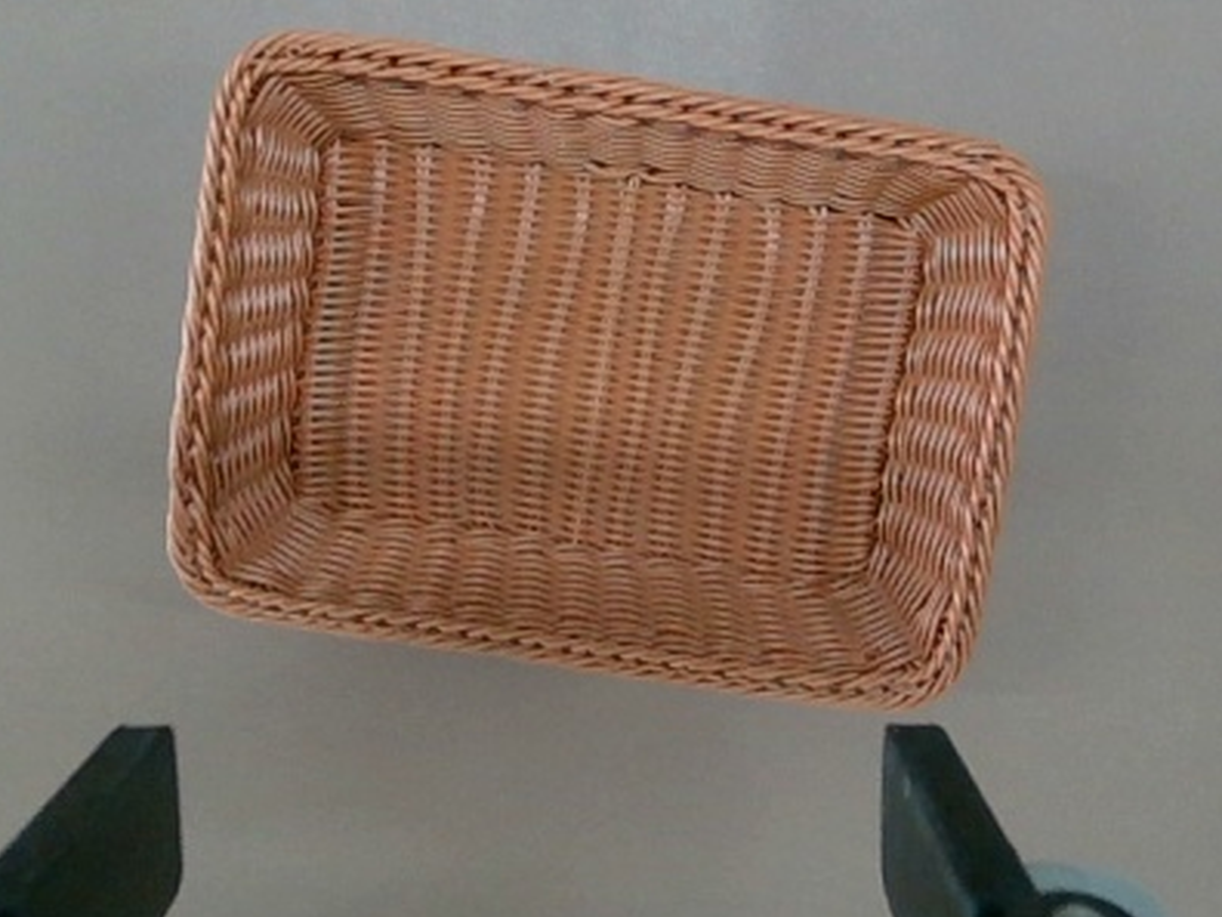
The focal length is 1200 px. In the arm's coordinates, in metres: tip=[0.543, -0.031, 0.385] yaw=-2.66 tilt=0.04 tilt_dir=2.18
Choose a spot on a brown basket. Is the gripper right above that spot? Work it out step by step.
Brown basket: at (587, 372)
Going straight down, the gripper lands at: (582, 325)
Error right in the image ~ 0.002 m
Error up in the image ~ -0.022 m
Image right, in the arm's axes = (cos(yaw), sin(yaw)) = (cos(-2.66), sin(-2.66)) = (-0.886, -0.463)
Image up, in the arm's axes = (-sin(yaw), cos(yaw)) = (0.463, -0.886)
Move = error right * image right + error up * image up = 0.002 * (-0.886, -0.463) + (-0.022) * (0.463, -0.886) = (-0.012, 0.019) m
New position = tip + move = (0.543, -0.031) + (-0.012, 0.019) = (0.531, -0.012) m
Distance to move = sqrt((-0.012)**2 + 0.019**2) = 0.022 m
Lined up (within 0.02 m)? 0.022 >= 0.02, so no
